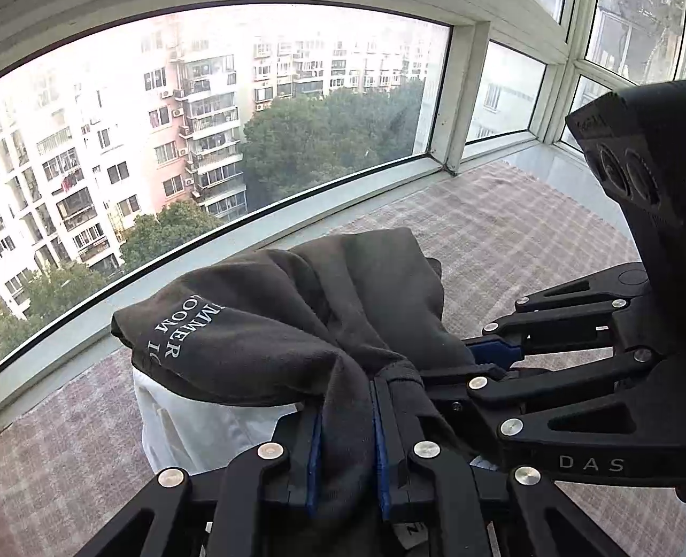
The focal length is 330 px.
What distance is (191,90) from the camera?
11.28 inches

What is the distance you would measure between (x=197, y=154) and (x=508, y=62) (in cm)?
78.8

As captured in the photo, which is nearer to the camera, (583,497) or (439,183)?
(583,497)

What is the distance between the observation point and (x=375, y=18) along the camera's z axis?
0.370m

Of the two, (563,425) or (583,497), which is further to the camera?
(583,497)

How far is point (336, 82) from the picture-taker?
1.355 ft

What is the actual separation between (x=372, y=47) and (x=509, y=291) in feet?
1.335

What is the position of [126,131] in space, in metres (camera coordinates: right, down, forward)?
(-0.221, -0.154, 0.260)

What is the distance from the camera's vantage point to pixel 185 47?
24.7 cm

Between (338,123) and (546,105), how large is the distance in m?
0.913

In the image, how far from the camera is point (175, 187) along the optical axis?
1.124ft

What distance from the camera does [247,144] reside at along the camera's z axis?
1.255ft

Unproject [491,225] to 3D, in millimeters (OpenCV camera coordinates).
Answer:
(247, -91, 507)

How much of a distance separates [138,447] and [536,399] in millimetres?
309

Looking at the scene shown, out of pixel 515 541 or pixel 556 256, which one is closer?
pixel 515 541

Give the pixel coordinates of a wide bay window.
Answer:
[195, 141]

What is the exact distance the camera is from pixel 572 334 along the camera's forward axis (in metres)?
0.109

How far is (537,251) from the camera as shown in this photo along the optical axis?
47.0cm
